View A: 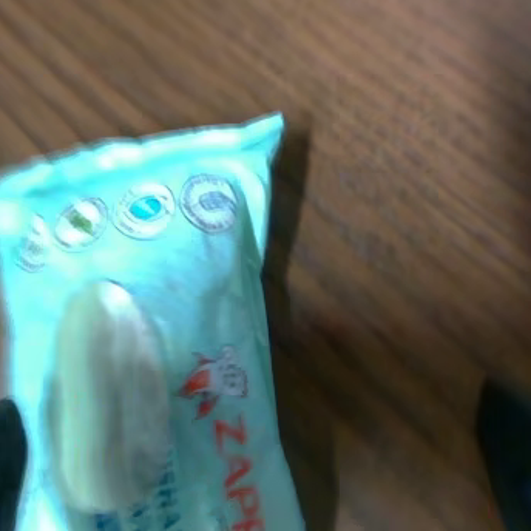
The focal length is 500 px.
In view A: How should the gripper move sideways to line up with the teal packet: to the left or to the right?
left
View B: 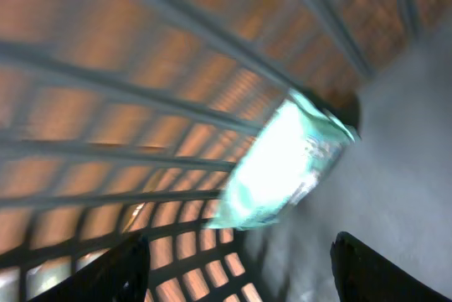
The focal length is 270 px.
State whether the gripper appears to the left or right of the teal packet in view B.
left
